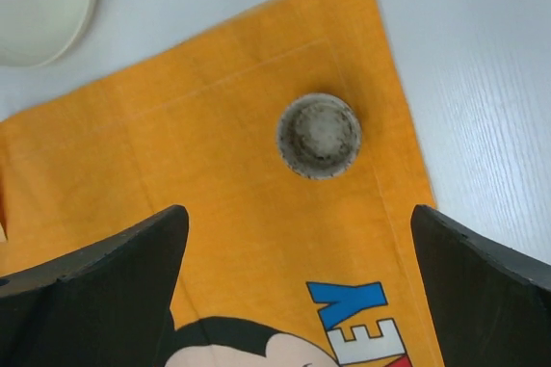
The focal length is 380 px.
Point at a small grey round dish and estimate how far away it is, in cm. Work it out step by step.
Pixel: (320, 130)
Endpoints: (318, 93), (318, 179)
Apparent size = 179 - 93 = 86 px
True size ~ 7.2 cm
Depth = focal length * true size / apparent size = 380 * 7.2 / 86 = 31.8 cm
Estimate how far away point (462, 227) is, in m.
0.116
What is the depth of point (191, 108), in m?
0.373
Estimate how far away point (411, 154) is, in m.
0.334
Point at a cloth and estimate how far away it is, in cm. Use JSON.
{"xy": [301, 291], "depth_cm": 38.7}
